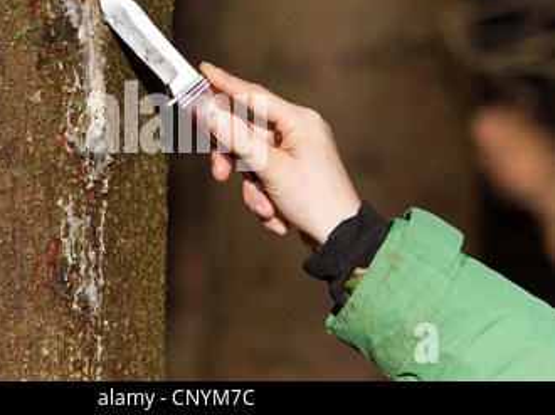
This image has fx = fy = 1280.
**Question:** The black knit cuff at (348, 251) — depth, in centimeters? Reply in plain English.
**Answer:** Along the camera's viewing axis, the black knit cuff at (348, 251) is 84.8 centimeters out.

